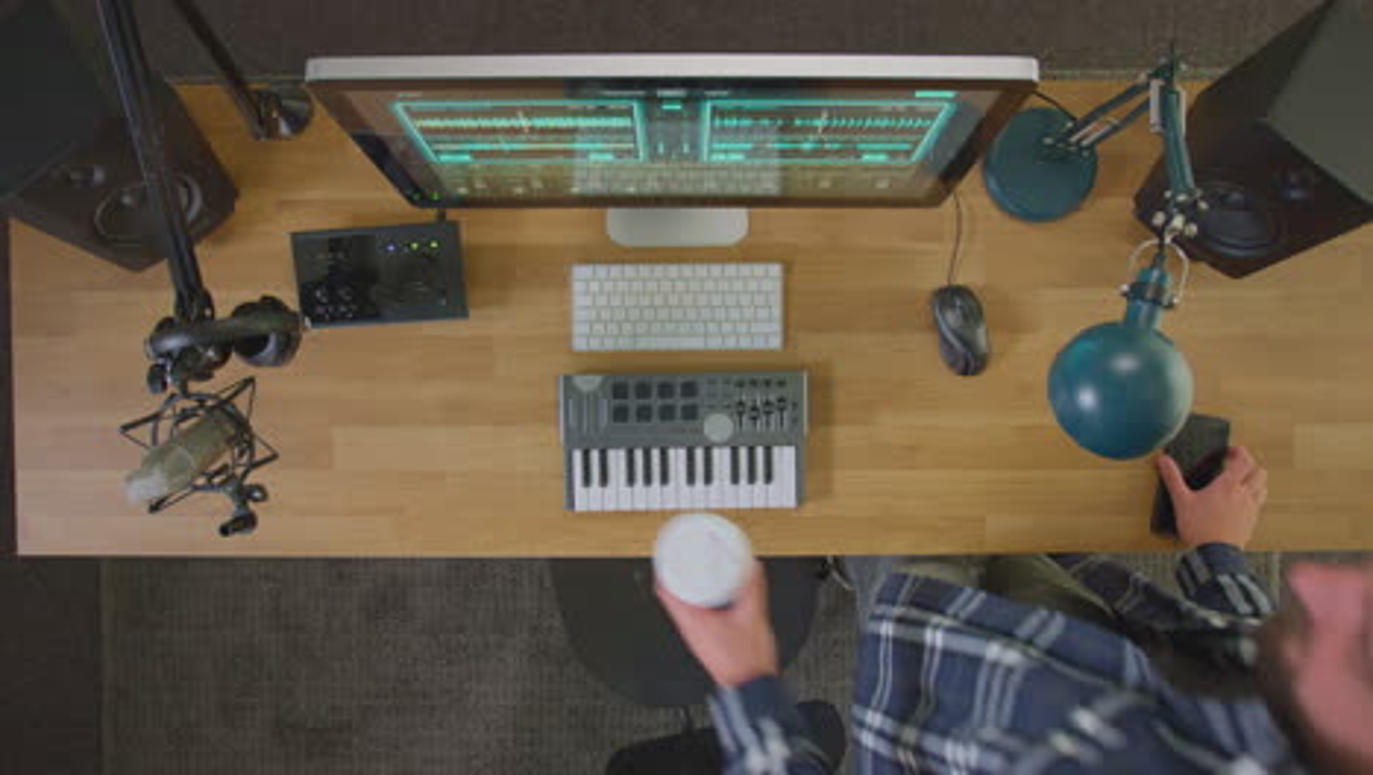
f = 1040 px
The maximum extent of the headphone is roughly 6 inches.
The camera sees the white computer keyboard at a depth of 54 inches.
The z-distance from the camera to the monitor stand is 55 inches.
The estimate for the length of the white computer keyboard is 11 inches.
